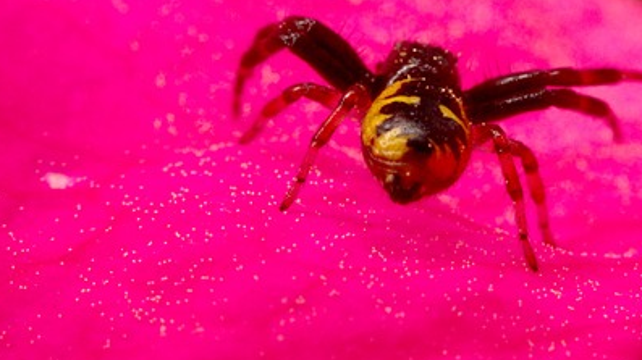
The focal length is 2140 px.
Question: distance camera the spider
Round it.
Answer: 0.06 m

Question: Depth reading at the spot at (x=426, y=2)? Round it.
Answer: 0.06 m

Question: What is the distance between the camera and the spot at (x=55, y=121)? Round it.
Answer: 0.05 m

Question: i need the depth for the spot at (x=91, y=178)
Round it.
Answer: 0.05 m

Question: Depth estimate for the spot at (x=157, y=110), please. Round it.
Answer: 0.05 m

